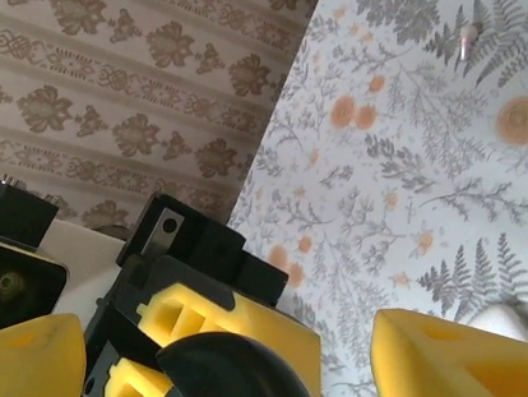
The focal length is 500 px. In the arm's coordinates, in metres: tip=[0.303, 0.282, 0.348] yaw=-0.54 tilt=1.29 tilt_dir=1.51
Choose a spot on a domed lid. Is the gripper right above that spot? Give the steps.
Domed lid: at (231, 386)
Where the gripper would land: (286, 341)
Gap right in the image ≈ -0.009 m
Gap up in the image ≈ -0.008 m
Image right, in the arm's axes = (cos(yaw), sin(yaw)) = (cos(-0.54), sin(-0.54)) = (0.858, -0.514)
Image up, in the arm's axes = (-sin(yaw), cos(yaw)) = (0.514, 0.858)
Move = gap right * image right + gap up * image up = -0.009 * (0.858, -0.514) + (-0.008) * (0.514, 0.858) = (-0.012, -0.002) m
Goal = tip + move = (0.303, 0.282) + (-0.012, -0.002) = (0.291, 0.280) m
Length of the move = sqrt((-0.012)^2 + (-0.002)^2) = 0.012 m
Lined up (within 0.02 m)? 0.012 < 0.02, so yes
